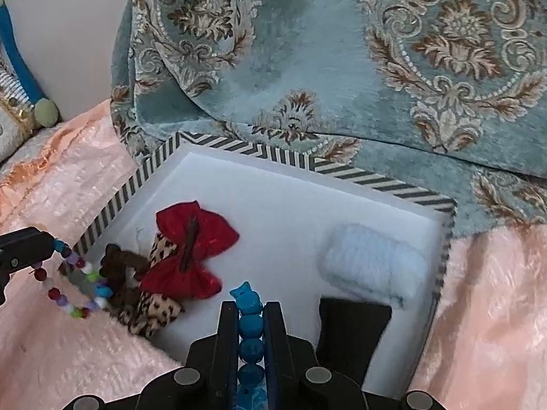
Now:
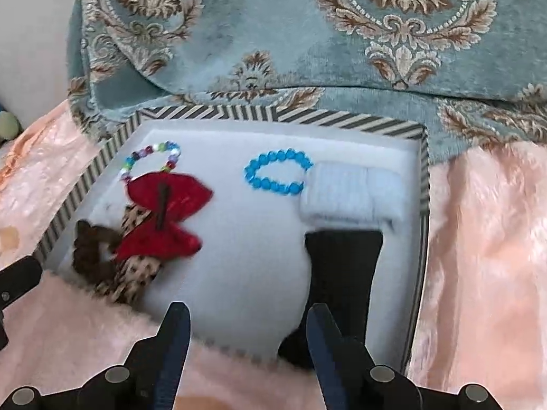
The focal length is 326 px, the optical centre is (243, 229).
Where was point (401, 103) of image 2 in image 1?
[438, 167]
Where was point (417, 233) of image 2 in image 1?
[425, 312]
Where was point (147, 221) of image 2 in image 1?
[173, 256]
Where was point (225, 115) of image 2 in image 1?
[263, 155]
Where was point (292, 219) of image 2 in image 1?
[312, 276]
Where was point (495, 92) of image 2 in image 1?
[532, 169]
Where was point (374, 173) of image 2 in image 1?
[397, 249]
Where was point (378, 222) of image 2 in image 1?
[390, 298]
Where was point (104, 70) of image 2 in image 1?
[149, 84]
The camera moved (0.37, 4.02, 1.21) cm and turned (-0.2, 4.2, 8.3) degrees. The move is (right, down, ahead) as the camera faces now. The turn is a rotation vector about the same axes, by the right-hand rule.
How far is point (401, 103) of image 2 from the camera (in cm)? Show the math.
In image 1: (438, 167)
Lens distortion: too large to triangulate
Depth ≈ 30.2 cm
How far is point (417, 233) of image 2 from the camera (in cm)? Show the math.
In image 1: (425, 312)
Lens distortion: too large to triangulate
Depth ≈ 22.2 cm
